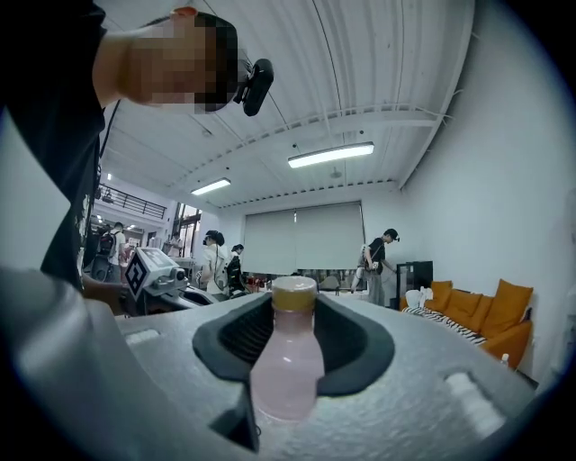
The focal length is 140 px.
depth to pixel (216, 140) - 192.4 centimeters
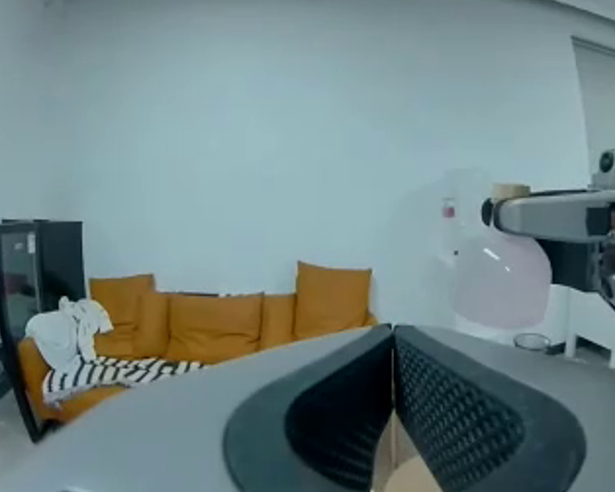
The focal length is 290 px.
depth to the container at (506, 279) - 18.2 centimeters
